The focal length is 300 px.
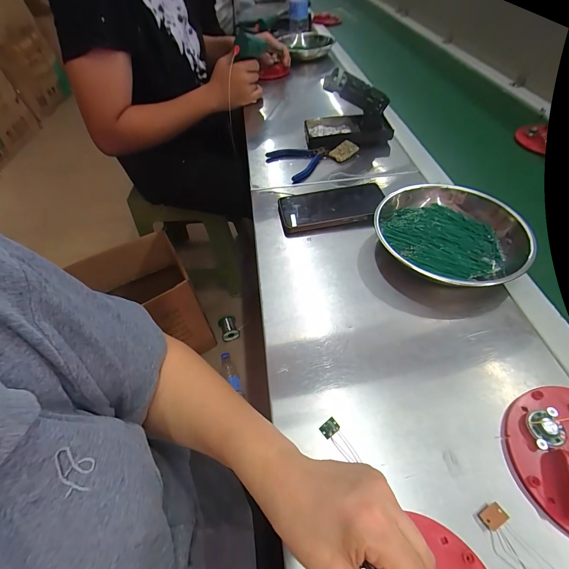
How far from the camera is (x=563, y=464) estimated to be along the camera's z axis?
0.244 m

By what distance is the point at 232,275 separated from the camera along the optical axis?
4.204ft

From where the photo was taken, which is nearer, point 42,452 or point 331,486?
point 42,452

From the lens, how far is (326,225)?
45.8cm

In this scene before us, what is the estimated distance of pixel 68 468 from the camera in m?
0.170

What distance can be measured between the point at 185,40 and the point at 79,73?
0.287 m

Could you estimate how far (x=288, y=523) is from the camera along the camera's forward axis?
0.197 metres

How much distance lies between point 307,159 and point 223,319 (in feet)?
2.537

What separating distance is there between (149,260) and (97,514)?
0.988 metres

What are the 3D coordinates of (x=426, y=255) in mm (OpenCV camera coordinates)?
(182, -37, 390)

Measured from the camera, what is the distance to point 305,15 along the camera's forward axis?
3.625 feet

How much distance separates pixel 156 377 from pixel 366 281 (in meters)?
0.271

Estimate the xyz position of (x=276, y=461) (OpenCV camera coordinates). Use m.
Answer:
(-0.006, 0.129, 0.221)

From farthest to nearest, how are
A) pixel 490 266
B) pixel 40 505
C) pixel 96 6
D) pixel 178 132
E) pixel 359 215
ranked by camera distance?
pixel 178 132 → pixel 96 6 → pixel 359 215 → pixel 490 266 → pixel 40 505

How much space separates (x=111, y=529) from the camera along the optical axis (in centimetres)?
18.0

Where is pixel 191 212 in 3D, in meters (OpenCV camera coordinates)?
(-0.310, -0.240, 1.020)

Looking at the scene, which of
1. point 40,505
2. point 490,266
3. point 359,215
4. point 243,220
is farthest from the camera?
point 243,220

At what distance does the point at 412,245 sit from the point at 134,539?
0.397 metres

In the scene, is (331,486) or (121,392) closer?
(331,486)

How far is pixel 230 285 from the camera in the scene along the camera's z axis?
128.5 cm

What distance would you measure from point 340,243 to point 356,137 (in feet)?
0.944

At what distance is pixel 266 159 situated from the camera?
597mm

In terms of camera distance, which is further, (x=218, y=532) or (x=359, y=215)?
(x=359, y=215)
